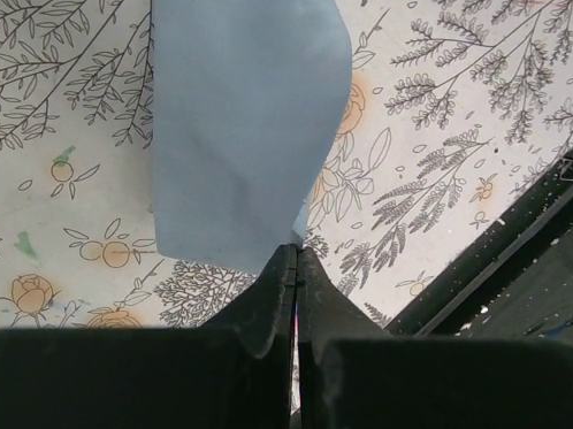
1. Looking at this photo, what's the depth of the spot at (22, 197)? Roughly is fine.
About 7 in from the camera.
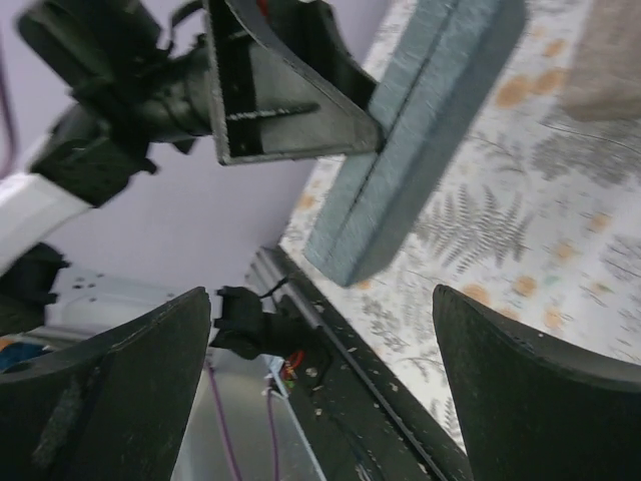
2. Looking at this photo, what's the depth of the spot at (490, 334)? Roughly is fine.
About 4 in from the camera.
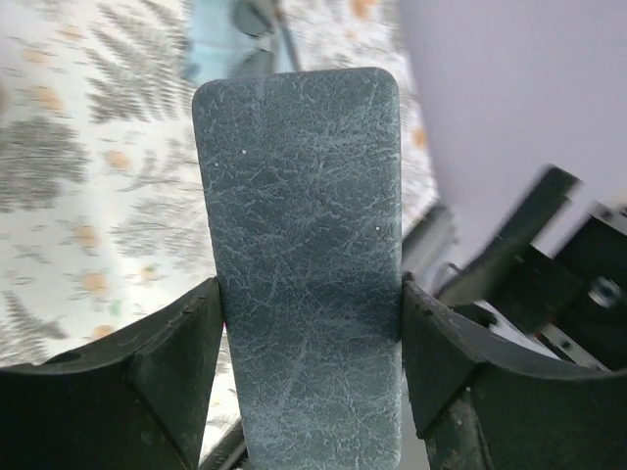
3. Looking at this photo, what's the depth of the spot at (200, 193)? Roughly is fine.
About 14 in from the camera.
